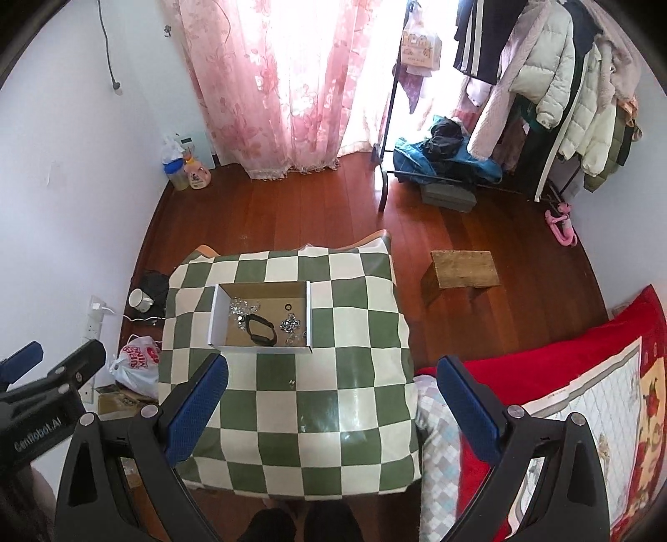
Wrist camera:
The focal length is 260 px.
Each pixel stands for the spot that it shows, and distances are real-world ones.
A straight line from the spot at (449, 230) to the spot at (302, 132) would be 89 centimetres long.
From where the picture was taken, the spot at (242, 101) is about 93 centimetres away.
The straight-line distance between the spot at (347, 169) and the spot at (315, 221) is 45 centimetres.
